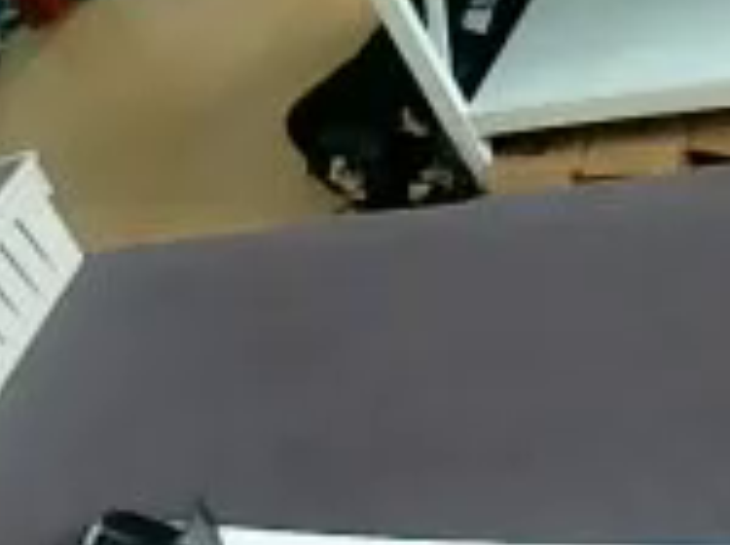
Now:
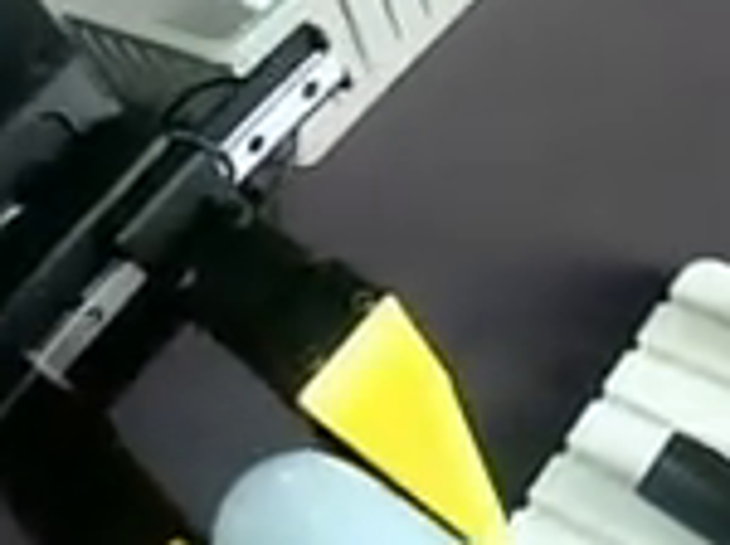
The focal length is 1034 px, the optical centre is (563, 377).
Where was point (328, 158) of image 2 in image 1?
out of view
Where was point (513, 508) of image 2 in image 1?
out of view
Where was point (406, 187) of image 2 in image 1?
out of view
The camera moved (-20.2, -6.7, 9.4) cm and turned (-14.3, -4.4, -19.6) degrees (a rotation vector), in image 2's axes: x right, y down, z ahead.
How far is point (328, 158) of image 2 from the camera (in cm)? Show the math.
Match in image 1: out of view, so can't triangulate
Estimated depth ≈ 40.2 cm
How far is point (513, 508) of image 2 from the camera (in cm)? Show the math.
Match in image 1: out of view, so can't triangulate
Estimated depth ≈ 29.9 cm
